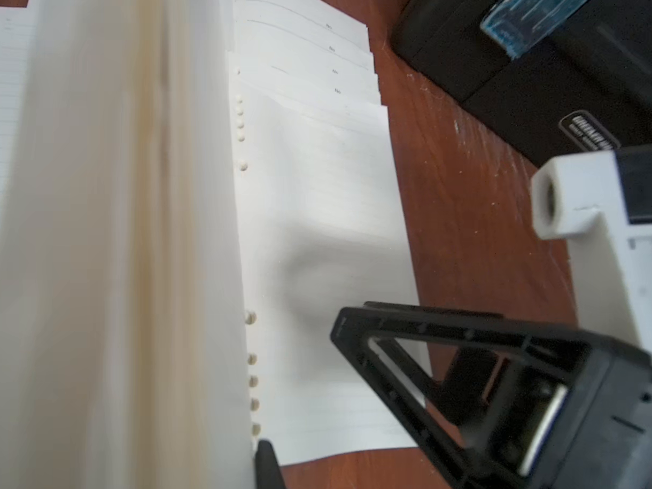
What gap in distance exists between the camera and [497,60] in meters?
0.363

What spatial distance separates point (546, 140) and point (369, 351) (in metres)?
0.346

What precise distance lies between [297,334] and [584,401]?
5.22 inches

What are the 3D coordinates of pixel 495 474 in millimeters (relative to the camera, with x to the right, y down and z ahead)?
(53, 70, 130)

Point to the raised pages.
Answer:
(134, 199)

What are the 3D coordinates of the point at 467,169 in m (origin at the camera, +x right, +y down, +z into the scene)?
(0.130, -0.067, 0.386)

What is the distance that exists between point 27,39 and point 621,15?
1.358ft

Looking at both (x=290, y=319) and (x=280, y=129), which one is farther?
(x=280, y=129)

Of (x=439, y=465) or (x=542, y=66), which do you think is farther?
(x=542, y=66)

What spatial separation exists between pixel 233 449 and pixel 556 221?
6.37 inches

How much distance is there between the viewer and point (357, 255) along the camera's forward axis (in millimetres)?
269

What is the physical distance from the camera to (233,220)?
21.5 cm

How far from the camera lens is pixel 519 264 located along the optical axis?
1.230 ft

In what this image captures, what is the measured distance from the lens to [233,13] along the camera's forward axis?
27.7 cm

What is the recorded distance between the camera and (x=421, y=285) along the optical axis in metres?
0.296

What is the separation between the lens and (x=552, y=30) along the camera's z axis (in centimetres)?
33.0

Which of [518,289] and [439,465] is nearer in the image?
[439,465]

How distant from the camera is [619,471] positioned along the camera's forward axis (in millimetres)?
131
